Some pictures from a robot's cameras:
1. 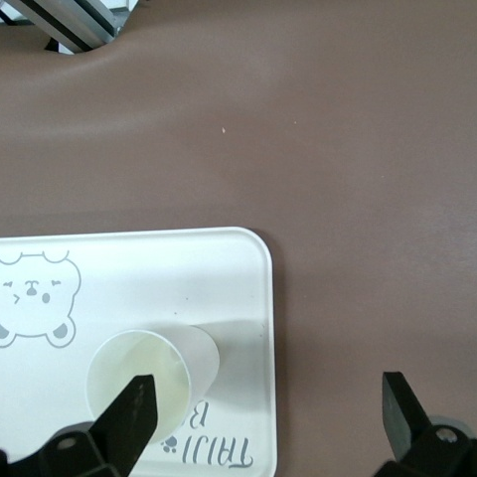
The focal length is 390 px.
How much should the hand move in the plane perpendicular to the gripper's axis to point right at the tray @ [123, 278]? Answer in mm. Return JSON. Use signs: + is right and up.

{"right_mm": -142, "up_mm": 3}

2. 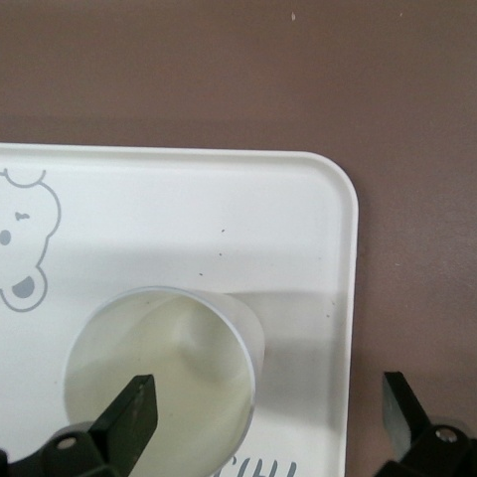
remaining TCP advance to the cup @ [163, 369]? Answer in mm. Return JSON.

{"answer_mm": 52}

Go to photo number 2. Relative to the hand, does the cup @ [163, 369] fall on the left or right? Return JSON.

{"answer": "left"}

